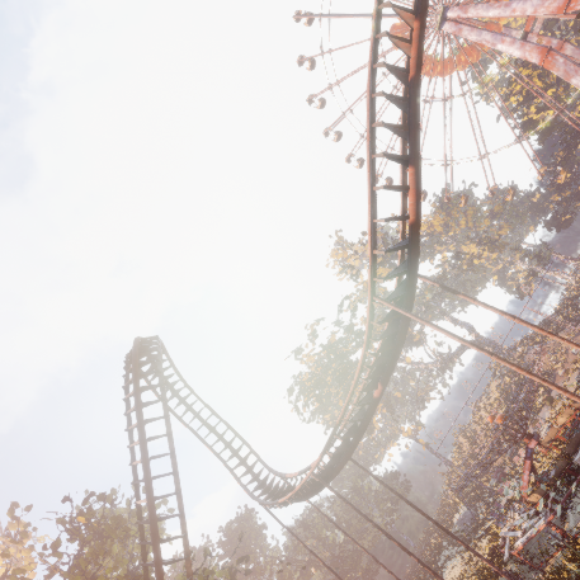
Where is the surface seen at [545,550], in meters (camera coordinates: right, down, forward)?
(11.37, 11.78, 19.26)

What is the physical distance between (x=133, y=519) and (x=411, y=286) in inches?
889

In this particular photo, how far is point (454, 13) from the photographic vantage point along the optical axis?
46.8 m

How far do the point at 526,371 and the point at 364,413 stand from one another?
27.1 ft

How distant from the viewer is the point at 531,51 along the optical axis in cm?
4368

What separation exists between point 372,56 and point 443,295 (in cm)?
4975

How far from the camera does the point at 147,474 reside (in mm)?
18127

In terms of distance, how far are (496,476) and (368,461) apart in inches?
1392

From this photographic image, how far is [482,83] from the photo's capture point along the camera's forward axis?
162ft

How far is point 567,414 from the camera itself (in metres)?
25.8

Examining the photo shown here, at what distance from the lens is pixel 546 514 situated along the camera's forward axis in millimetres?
19261

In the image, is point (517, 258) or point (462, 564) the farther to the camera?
point (517, 258)

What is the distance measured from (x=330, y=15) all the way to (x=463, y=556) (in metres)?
62.1

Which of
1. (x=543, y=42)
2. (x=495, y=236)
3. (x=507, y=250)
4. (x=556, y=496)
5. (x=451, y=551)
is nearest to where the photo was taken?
(x=556, y=496)

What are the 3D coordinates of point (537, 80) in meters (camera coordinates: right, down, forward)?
(30.85, -26.35, 55.60)

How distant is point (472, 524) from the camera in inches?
1635

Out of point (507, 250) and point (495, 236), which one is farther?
point (507, 250)

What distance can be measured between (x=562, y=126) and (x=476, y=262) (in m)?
22.4

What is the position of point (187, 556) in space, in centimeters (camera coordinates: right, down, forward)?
(-470, 1207, 1764)

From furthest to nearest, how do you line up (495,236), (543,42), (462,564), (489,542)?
(495,236) > (543,42) > (462,564) > (489,542)

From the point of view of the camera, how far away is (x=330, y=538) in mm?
78361

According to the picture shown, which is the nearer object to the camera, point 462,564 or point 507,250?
point 462,564

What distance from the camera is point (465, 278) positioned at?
71.9 m
